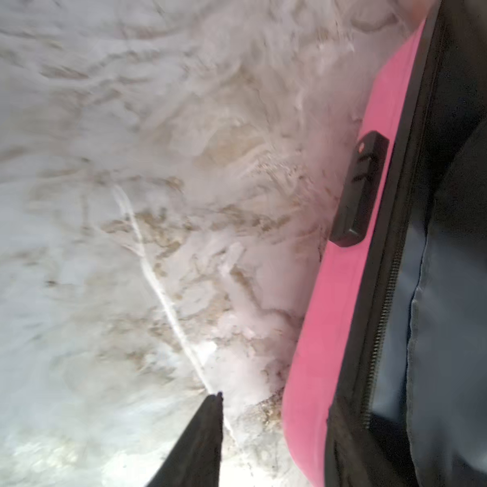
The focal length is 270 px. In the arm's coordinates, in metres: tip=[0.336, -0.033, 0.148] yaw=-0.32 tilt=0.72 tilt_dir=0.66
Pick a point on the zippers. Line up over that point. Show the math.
Zippers: pixel (382, 318)
Where the gripper would land: (202, 338)
Error right in the picture ≈ 0.069 m
Error up in the picture ≈ 0.022 m
Picture right, in the arm's axes = (cos(yaw), sin(yaw)) = (cos(-0.32), sin(-0.32)) = (0.949, -0.315)
Picture up, in the arm's axes = (-sin(yaw), cos(yaw)) = (0.315, 0.949)
Move = error right * picture right + error up * picture up = 0.069 * (0.949, -0.315) + 0.022 * (0.315, 0.949) = (0.072, -0.001) m
New position = tip + move = (0.336, -0.033) + (0.072, -0.001) = (0.408, -0.034) m
Length of the move = sqrt(0.072^2 + (-0.001)^2) = 0.072 m
Lined up before moving (within 0.02 m)? 0.072 >= 0.02, so no
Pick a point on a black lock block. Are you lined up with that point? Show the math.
Black lock block: pixel (359, 190)
Where the gripper would land: (202, 338)
Error right in the picture ≈ 0.080 m
Error up in the picture ≈ 0.095 m
Picture right, in the arm's axes = (cos(yaw), sin(yaw)) = (cos(-0.32), sin(-0.32)) = (0.949, -0.315)
Picture up, in the arm's axes = (-sin(yaw), cos(yaw)) = (0.315, 0.949)
Move = error right * picture right + error up * picture up = 0.080 * (0.949, -0.315) + 0.095 * (0.315, 0.949) = (0.106, 0.065) m
New position = tip + move = (0.336, -0.033) + (0.106, 0.065) = (0.442, 0.032) m
Length of the move = sqrt(0.106^2 + 0.065^2) = 0.124 m
Lined up (within 0.02 m)? 0.124 >= 0.02, so no
